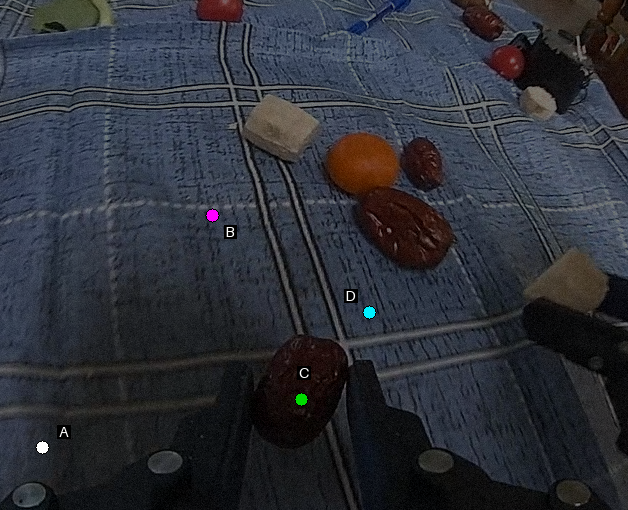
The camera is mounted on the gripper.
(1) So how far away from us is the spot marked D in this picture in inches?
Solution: Around 7.2 inches.
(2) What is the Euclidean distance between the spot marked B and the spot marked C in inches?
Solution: Around 4.2 inches.
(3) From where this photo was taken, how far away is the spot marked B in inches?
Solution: Around 7.5 inches.
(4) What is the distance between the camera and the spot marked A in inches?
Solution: Around 4.7 inches.
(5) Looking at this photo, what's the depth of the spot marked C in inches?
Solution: Around 4.3 inches.
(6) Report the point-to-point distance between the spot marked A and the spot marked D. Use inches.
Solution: Around 5.3 inches.
